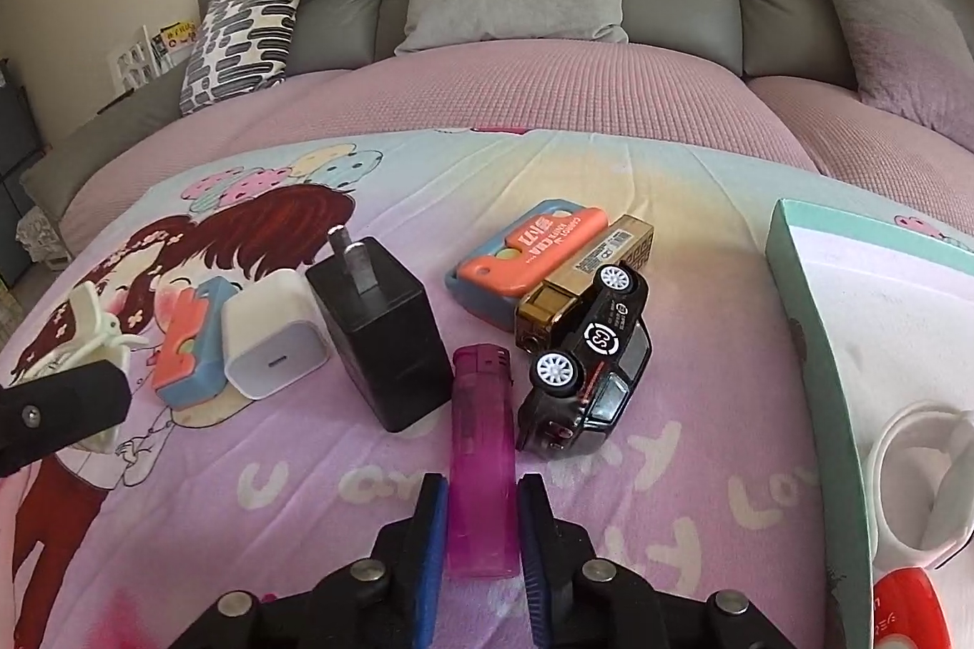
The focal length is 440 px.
The image puts the tray @ column 820, row 368 at a depth of 11.0 centimetres.
The image puts the bed sheet @ column 684, row 511 at a depth of 11.4 centimetres.
The image puts the pink lighter @ column 480, row 461 at a depth of 12.5 centimetres.
The Euclidean distance from the tray @ column 820, row 368 to the bed sheet @ column 684, row 511 measures 6.5 centimetres.
The width of the pink lighter @ column 480, row 461 is 1.9 centimetres.
